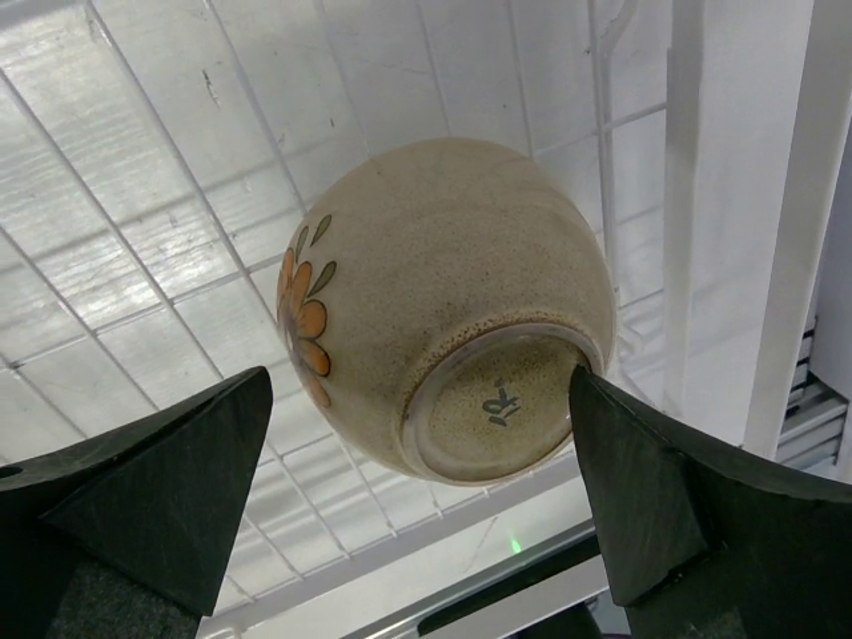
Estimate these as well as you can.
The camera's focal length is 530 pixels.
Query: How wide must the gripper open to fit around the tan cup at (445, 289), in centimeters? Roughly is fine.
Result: 9 cm
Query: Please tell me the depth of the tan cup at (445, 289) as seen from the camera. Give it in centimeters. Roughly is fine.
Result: 13 cm
